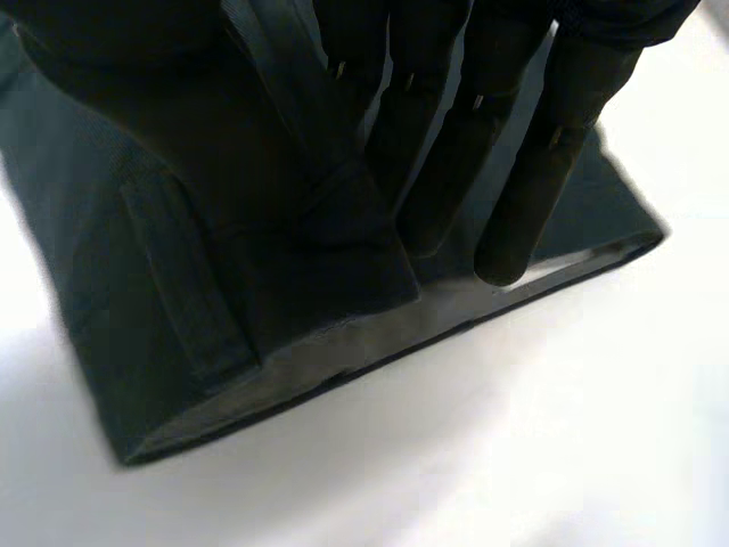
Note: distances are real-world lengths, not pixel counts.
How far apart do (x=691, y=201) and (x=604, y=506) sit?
10.14 inches

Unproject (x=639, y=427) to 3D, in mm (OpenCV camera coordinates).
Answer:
(147, 83, 235)

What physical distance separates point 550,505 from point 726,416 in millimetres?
154

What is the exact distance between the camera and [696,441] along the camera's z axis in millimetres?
248

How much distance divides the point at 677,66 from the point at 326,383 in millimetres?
476

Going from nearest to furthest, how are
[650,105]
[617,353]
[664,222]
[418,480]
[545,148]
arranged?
[545,148]
[418,480]
[617,353]
[664,222]
[650,105]

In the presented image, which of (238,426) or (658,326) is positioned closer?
(238,426)

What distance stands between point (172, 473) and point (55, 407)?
0.042 metres

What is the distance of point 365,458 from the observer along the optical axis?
0.171 meters

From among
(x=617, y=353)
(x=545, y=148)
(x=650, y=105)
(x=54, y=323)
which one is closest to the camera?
(x=545, y=148)

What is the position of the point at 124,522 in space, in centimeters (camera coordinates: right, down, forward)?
(-7.2, 7.7, 13.5)

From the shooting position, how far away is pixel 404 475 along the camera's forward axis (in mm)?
174

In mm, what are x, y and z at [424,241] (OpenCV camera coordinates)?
(19, -8, 131)

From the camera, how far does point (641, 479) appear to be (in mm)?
222

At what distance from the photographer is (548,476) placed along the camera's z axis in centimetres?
20.0

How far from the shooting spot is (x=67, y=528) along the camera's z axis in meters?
0.130

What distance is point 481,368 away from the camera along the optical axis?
208mm

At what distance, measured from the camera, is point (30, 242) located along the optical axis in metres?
0.152

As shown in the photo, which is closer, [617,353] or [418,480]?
[418,480]

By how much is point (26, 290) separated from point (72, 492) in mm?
67

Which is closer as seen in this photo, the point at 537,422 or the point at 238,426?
the point at 238,426

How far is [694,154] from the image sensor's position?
0.375m

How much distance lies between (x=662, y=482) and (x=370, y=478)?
16.4 cm
